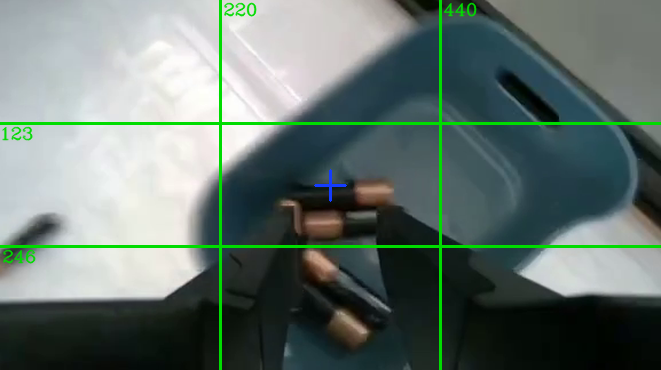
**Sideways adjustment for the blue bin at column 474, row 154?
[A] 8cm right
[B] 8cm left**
[A] 8cm right

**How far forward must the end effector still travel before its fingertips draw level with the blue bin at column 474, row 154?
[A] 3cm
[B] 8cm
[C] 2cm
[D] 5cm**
[B] 8cm

